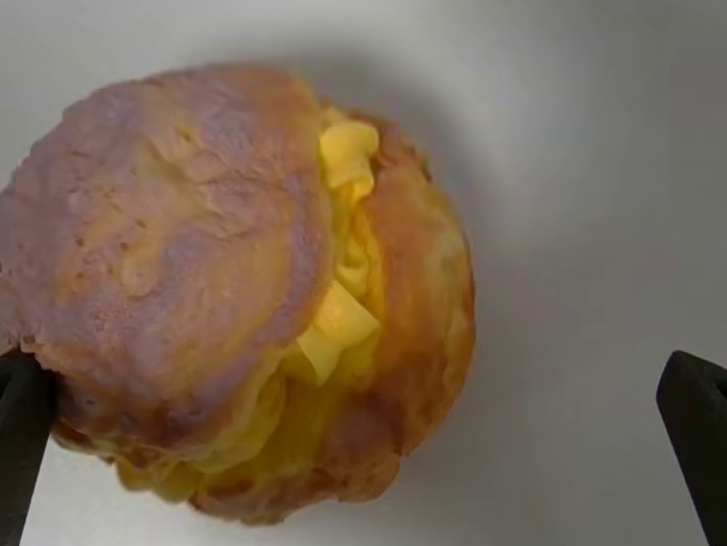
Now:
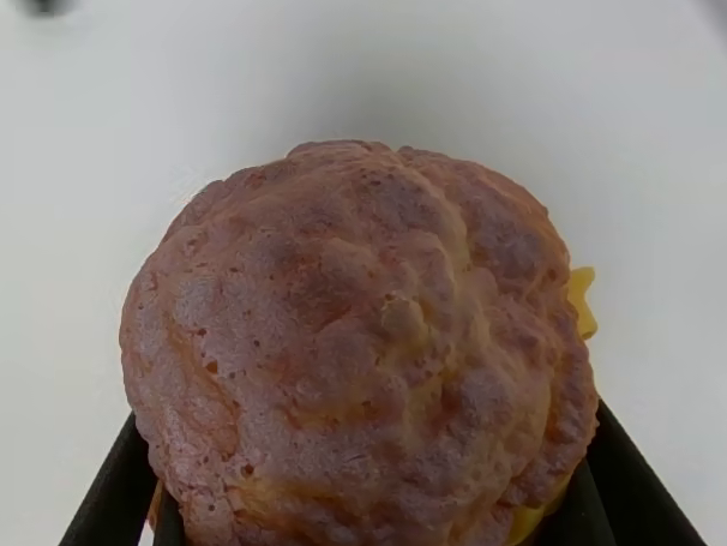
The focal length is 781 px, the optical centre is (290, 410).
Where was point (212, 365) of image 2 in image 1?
moved
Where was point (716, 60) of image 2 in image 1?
out of view
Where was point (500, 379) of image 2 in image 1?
moved
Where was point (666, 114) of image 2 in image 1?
out of view
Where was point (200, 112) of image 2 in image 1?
out of view
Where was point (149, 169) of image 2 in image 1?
out of view
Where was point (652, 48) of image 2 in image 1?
out of view
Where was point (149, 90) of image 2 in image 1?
out of view
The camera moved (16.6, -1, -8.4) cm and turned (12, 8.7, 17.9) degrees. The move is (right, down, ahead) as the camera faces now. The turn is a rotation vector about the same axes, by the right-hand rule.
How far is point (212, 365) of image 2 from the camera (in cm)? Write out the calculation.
Match in image 1: it moved, so can't triangulate
Estimated depth ≈ 9.1 cm
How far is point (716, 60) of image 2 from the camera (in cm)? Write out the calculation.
Match in image 1: out of view, so can't triangulate
Estimated depth ≈ 31.1 cm
